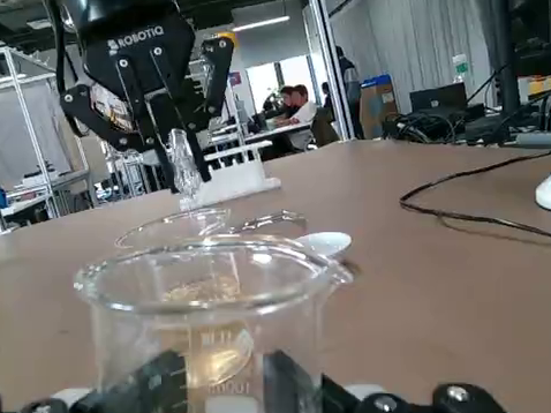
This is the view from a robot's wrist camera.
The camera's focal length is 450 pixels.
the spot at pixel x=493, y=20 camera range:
109.3cm
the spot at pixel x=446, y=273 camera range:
36.4cm
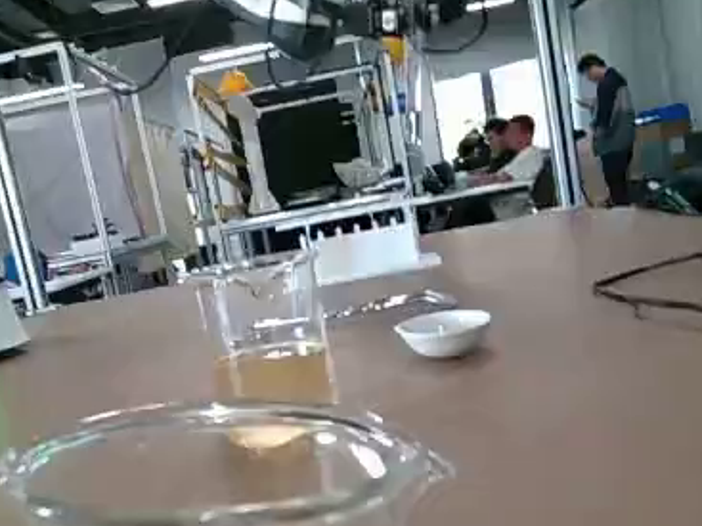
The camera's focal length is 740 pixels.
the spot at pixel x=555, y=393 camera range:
41.8cm
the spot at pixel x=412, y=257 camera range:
107.9cm
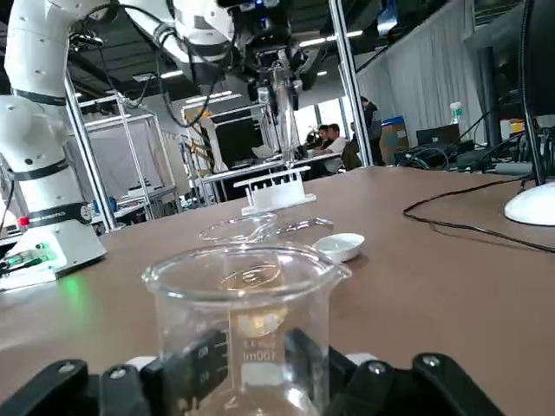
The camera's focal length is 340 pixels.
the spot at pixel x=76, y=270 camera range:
78.5cm
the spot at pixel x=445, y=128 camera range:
125.4cm
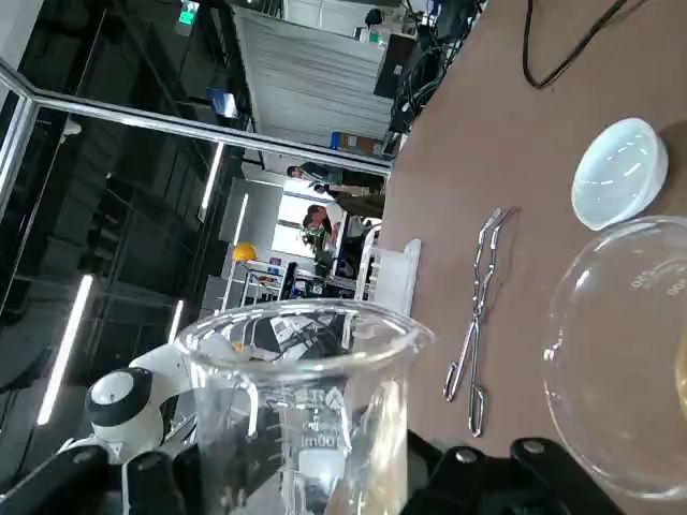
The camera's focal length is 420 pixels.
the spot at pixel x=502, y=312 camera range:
40.7cm
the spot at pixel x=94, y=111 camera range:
127.2cm
